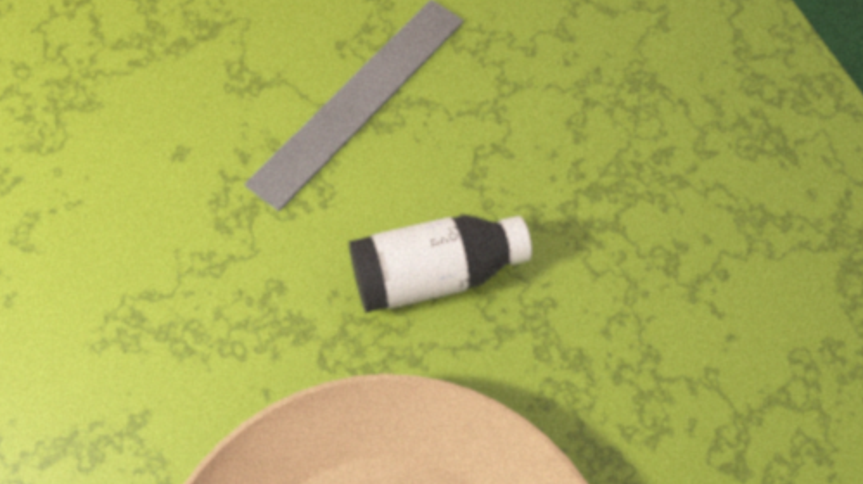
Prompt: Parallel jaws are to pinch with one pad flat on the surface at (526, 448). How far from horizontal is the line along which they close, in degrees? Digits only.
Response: 51

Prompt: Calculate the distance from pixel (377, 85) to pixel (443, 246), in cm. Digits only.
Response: 16.4

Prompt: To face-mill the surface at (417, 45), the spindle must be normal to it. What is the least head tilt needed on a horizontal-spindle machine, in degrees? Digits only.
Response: 90

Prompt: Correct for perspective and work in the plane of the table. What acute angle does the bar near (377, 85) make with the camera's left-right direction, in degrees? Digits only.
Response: 52

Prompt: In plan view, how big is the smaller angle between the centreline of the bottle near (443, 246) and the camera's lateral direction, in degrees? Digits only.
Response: 16

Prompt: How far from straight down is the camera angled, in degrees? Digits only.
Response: 26

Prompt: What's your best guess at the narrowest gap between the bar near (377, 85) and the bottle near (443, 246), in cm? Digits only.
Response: 6.4

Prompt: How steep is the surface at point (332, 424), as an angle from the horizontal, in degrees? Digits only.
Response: 34

